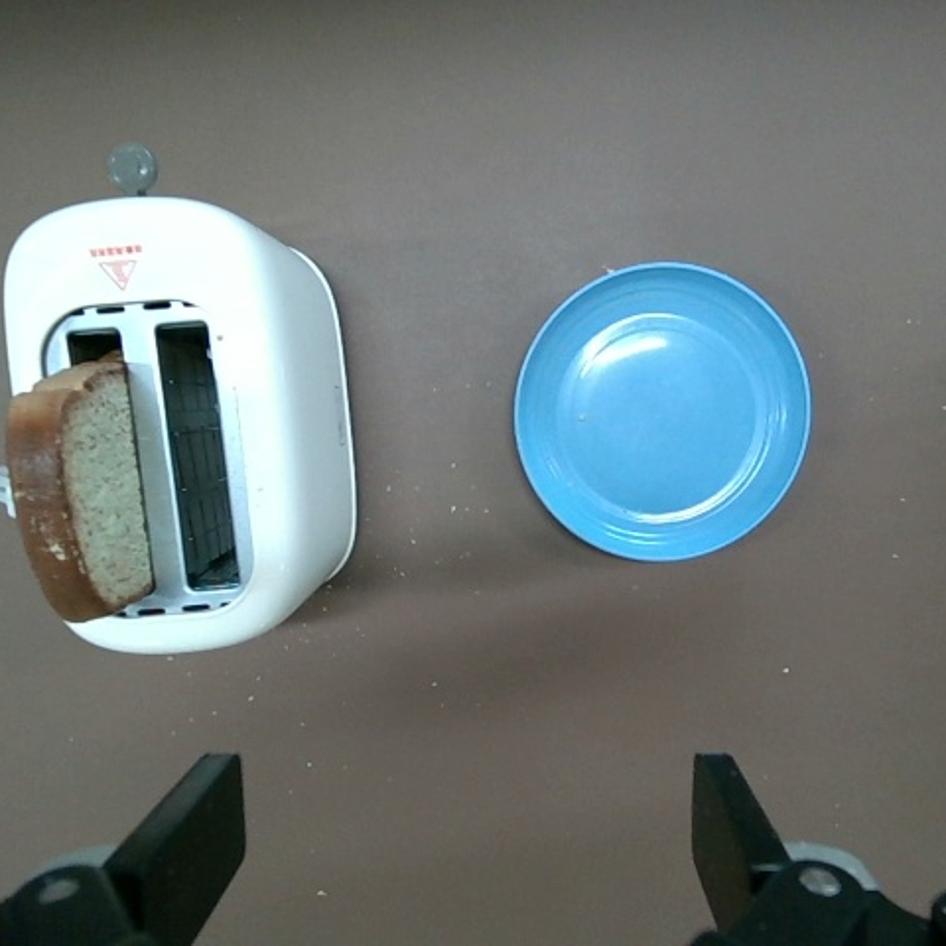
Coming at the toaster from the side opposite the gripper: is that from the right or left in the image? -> left
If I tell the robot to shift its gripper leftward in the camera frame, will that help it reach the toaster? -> yes
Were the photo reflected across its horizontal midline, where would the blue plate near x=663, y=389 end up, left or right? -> right
